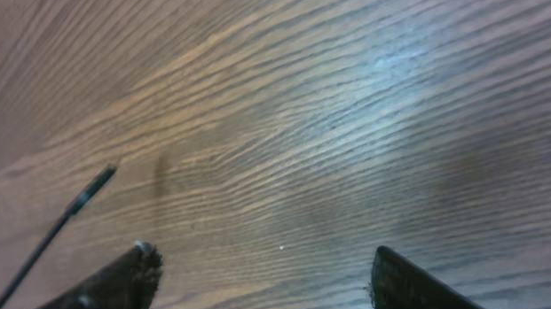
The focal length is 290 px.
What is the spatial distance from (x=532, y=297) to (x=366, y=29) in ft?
0.476

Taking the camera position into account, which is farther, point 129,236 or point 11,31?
point 11,31

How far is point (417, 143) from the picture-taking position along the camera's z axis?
0.142m

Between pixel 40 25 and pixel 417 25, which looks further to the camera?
pixel 40 25

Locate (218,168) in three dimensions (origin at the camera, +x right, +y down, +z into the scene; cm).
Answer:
(-3.8, 0.9, 19.1)

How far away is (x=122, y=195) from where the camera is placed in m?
0.234

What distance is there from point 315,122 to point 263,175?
0.046 m

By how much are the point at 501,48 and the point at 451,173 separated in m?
0.058

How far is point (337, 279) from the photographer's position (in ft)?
0.541

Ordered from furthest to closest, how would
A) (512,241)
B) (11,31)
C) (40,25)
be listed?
(11,31) > (40,25) > (512,241)

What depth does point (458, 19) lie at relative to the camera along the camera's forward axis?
0.426 ft

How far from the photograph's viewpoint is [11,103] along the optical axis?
0.958 ft

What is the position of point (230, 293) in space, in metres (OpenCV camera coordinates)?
(-0.031, 0.096, 0.197)

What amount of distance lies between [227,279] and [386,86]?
15.9 cm

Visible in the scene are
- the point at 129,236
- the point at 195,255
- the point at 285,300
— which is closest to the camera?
the point at 285,300

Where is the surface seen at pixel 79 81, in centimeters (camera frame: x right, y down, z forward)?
(-16.9, -6.3, 24.3)

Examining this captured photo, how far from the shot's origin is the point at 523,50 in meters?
0.122

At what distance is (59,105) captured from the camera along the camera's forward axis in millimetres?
258

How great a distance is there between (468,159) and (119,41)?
24.4 cm

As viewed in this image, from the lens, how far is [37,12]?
0.848ft

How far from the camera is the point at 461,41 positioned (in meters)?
0.130

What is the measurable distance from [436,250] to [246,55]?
5.87 inches
